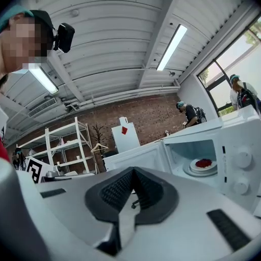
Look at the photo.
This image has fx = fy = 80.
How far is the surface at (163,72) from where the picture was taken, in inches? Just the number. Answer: 76.7
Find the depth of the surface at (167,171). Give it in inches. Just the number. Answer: 15.0
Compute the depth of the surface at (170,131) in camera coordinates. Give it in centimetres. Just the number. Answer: 234.4
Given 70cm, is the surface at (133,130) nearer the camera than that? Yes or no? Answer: No.
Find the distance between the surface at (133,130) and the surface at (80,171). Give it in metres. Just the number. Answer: 1.848
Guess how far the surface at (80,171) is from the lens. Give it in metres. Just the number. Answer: 1.779
